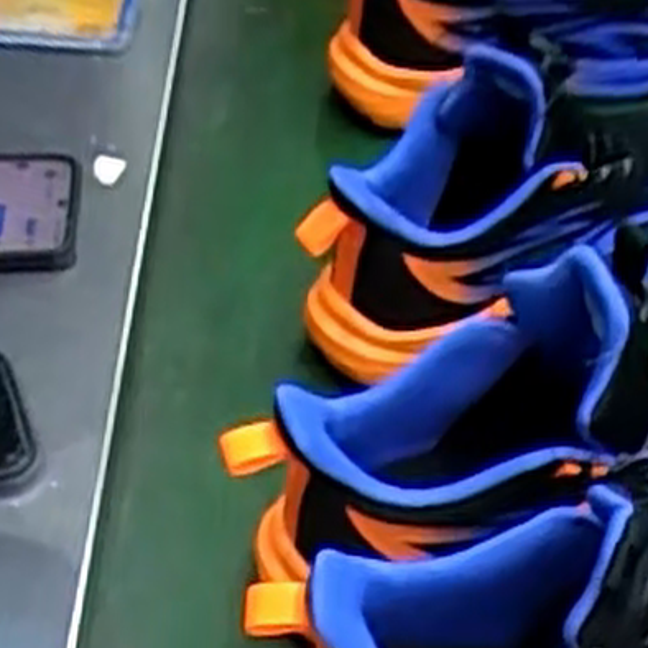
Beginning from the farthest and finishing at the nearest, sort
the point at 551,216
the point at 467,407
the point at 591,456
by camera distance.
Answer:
the point at 551,216, the point at 467,407, the point at 591,456

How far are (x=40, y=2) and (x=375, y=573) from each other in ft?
1.779

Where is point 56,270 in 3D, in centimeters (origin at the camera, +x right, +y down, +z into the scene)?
(-13.9, -2.7, 70.1)

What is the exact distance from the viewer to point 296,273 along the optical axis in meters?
0.731

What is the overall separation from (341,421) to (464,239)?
4.81 inches

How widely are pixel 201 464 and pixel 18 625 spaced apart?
13.1cm

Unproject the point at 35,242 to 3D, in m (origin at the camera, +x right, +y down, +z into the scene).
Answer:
(-0.149, -0.041, 0.695)

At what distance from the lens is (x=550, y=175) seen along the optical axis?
60.9 centimetres

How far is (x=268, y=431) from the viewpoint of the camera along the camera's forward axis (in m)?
0.490

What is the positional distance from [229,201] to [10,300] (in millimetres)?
156

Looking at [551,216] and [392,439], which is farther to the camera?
[551,216]

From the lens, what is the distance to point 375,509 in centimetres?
49.5

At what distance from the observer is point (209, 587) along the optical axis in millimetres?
557

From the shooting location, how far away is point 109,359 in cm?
66.4

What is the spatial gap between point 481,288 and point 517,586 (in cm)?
19.3

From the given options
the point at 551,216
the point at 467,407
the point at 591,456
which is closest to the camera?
the point at 591,456

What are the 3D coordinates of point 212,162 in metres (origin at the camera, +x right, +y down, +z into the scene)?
(-0.066, -0.095, 0.803)

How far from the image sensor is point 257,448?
19.30 inches

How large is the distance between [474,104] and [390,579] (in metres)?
0.271

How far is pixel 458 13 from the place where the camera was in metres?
0.776

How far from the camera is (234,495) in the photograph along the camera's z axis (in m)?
0.614

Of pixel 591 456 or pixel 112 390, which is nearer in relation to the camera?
pixel 591 456

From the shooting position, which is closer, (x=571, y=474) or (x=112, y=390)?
(x=571, y=474)
